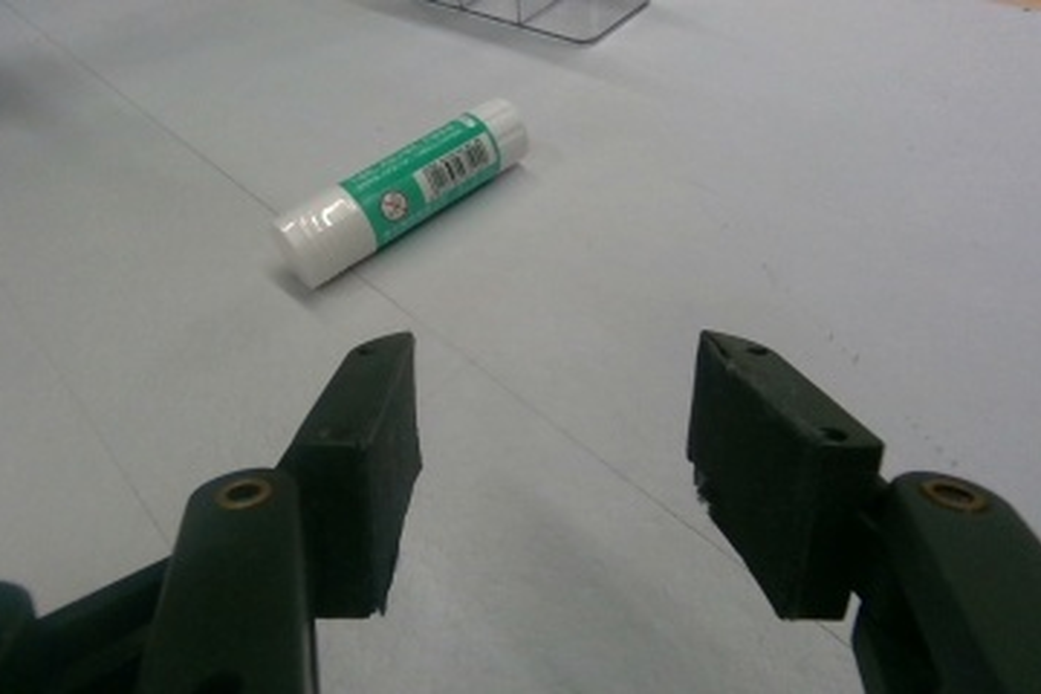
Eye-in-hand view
Let me know the length of the glue stick.
=> 96mm.
How far should the jaws open to grab the glue stick?
=> 24mm.
What depth does the camera see the glue stick at?
=> 203mm.
